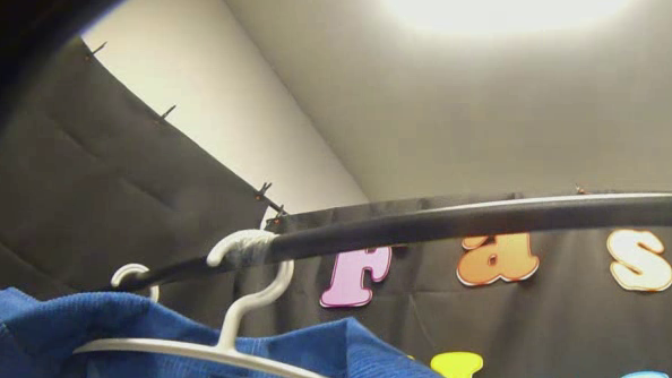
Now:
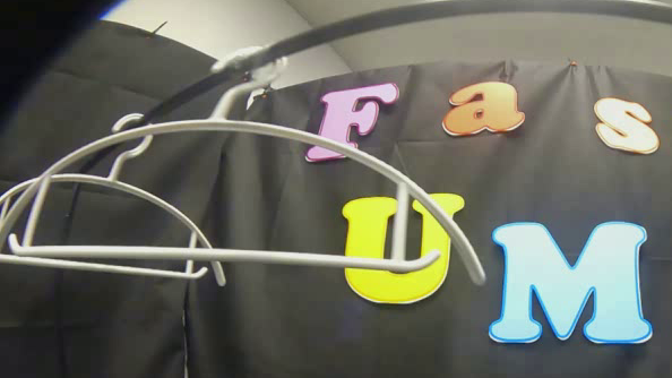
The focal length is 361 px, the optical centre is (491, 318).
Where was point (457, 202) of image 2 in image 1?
[476, 361]
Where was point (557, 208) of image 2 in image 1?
[577, 360]
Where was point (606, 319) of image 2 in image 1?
out of view
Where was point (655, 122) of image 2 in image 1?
[667, 251]
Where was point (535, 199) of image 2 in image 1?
[555, 353]
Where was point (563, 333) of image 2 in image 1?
out of view
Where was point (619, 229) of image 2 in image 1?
out of view
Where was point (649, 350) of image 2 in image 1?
out of view
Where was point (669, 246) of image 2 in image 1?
out of view
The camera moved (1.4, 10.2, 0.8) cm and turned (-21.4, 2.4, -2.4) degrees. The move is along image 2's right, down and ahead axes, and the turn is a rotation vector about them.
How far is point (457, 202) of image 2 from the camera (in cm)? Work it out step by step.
Same point in image 1: (476, 361)
Lens distortion: too large to triangulate
Depth by eye ≈ 80.9 cm
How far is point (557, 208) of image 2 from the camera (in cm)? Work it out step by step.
Same point in image 1: (577, 360)
Lens distortion: too large to triangulate
Depth by eye ≈ 78.4 cm
